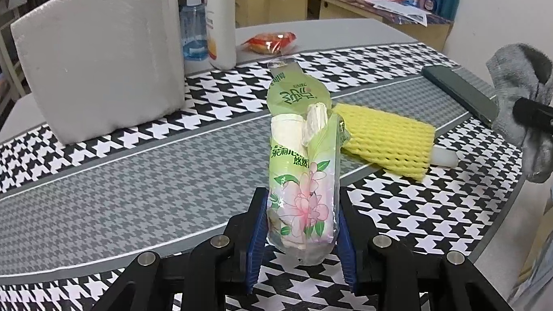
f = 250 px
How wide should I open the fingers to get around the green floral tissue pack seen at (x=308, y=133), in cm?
3.3 centimeters.
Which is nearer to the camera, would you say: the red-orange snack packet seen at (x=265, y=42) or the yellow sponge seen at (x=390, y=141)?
The yellow sponge.
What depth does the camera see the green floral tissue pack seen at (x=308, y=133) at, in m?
0.119 meters.
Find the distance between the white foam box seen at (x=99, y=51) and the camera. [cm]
15.9 centimeters.
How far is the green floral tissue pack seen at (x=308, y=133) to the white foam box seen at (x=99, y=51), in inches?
7.8 inches.
